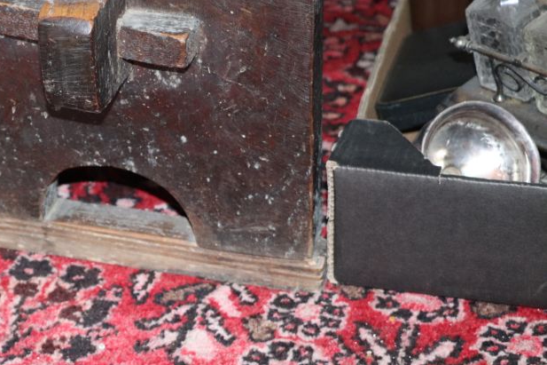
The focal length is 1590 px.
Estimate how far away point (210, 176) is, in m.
1.473
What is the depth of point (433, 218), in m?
1.427
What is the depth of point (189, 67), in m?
1.417
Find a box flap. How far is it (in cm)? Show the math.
Pixel: (379, 149)
Opposite edges: (339, 138), (441, 170)
Span in pixels = √((441 − 339)² + (170 − 138)²) = 107 px
Actual span ≈ 9.6 cm
Depth = focal length × actual span ÷ span in pixels = 1590 × 9.6 ÷ 107 = 142.7 cm
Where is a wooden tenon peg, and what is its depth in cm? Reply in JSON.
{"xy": [87, 34], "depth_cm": 134.9}
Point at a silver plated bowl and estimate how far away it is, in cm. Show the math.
Pixel: (481, 144)
Opposite edges: (425, 128), (541, 160)
Span in pixels = √((541 − 425)² + (160 − 128)²) = 120 px
Actual span ≈ 11.2 cm
Depth = focal length × actual span ÷ span in pixels = 1590 × 11.2 ÷ 120 = 148.4 cm
